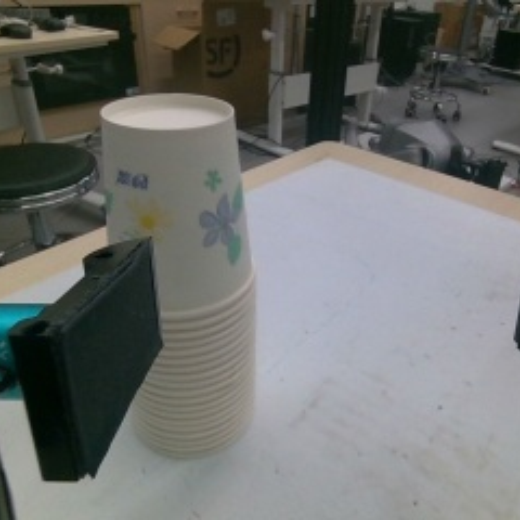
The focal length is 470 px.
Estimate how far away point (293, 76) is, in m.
2.171
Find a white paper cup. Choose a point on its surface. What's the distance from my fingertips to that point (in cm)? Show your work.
Where the fingertips would meet: pixel (337, 290), depth ≈ 11.4 cm
White paper cup: pixel (170, 150), depth ≈ 17.4 cm
Ahead = object depth - fingertip depth = 17.4 - 11.4 = 6.0 cm
Right of the fingertips ≈ -5.7 cm
Down from the fingertips ≈ -4.8 cm
Distance = √(ahead² + right² + down²) = √(6.0² + (-5.7)² + (-4.8)²) = 9.6 cm
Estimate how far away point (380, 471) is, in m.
0.257
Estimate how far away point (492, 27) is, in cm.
454.9
